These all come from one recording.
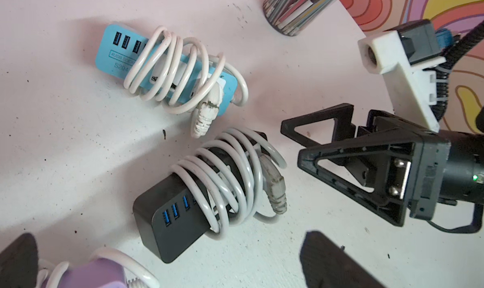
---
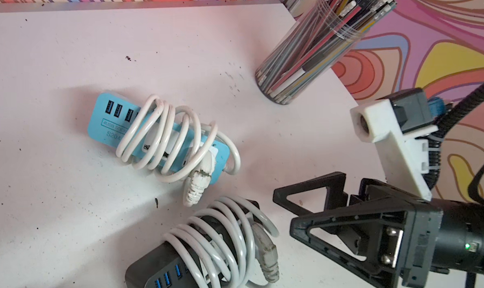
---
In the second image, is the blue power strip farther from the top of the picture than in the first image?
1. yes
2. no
1.
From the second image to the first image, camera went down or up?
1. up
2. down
2.
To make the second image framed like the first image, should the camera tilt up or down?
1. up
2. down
2.
